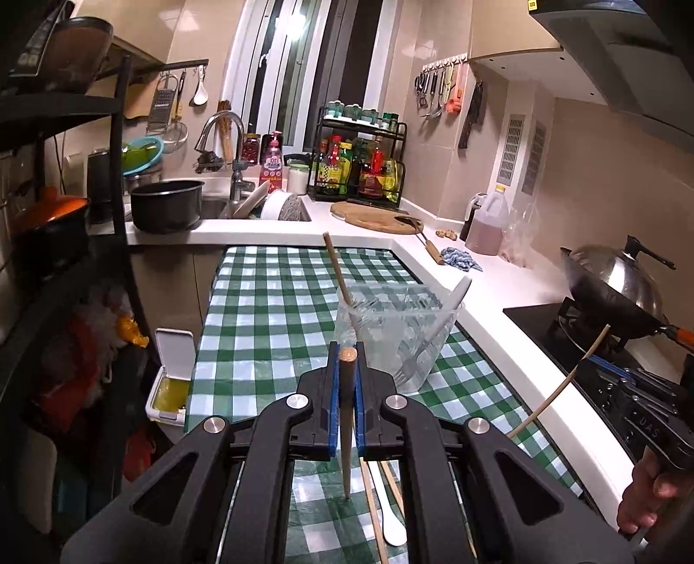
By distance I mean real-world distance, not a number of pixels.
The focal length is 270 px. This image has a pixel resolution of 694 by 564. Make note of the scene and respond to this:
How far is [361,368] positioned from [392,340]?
0.204m

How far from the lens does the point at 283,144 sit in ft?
3.793

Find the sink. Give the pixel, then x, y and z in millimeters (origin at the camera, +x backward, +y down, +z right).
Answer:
(216, 208), at (-877, -273, -486)

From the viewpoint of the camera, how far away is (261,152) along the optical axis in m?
1.066

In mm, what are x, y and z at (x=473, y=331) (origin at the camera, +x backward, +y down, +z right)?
(-466, 95, 240)

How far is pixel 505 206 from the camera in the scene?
2.558 feet

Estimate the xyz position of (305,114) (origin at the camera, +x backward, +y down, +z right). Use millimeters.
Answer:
(-1098, -810, -207)

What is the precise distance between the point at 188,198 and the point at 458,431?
2.297 feet

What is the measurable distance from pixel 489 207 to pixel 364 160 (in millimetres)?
592

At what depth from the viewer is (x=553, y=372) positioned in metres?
0.343

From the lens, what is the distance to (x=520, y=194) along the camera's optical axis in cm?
80.3

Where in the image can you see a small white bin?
(171, 373)

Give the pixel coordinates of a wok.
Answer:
(615, 286)

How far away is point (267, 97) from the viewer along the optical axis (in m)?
1.020

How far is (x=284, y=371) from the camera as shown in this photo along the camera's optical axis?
0.358m

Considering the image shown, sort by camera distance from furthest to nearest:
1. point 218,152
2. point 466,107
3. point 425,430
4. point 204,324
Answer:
point 218,152 > point 466,107 > point 204,324 > point 425,430

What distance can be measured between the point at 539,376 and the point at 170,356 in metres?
1.024

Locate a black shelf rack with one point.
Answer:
(116,226)

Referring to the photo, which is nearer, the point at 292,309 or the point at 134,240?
the point at 292,309

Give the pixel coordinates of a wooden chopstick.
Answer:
(345, 434)

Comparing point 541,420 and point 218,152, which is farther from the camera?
point 218,152

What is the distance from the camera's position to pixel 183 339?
0.736m

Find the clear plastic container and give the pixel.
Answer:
(399, 329)
